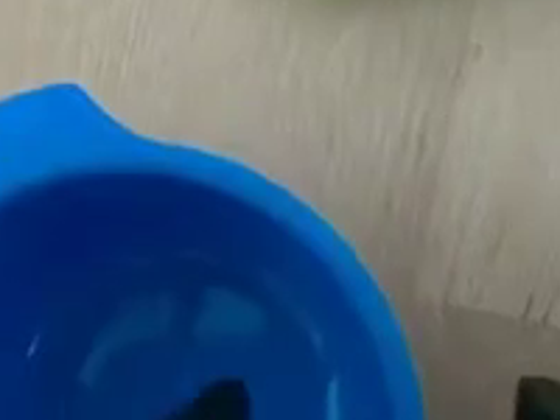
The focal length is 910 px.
Q: Let me know the depth of the spot at pixel (301, 43).
A: 0.131 m.
Q: Give the 3D distance separating the spot at pixel (222, 82) and the spot at pixel (253, 295).
A: 0.033 m.
Q: What distance separates the spot at pixel (102, 368) from the camera?
A: 0.120 m.
Q: Distance of the spot at pixel (23, 281) relative to the spot at pixel (301, 43)?
A: 0.051 m.
Q: Is the spot at pixel (23, 281) nearer the camera than the spot at pixel (222, 82), or is it the reverse?
A: The spot at pixel (23, 281).
Q: The spot at pixel (407, 43): more than 0.3 m from the lens or not?
A: Nope.
